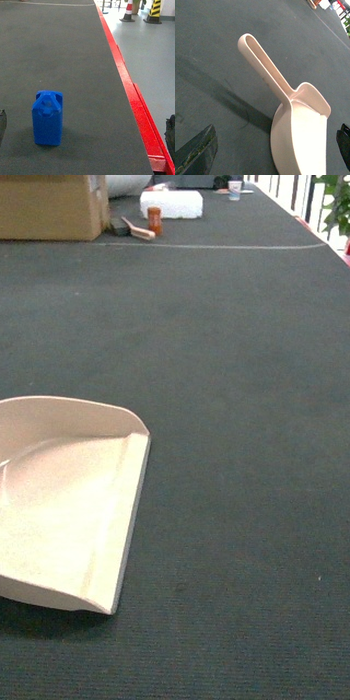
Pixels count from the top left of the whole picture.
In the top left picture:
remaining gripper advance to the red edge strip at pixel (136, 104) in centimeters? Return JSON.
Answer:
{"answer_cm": 26.3}
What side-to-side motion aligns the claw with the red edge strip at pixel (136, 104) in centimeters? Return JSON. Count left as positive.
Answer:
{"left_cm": -14.4}
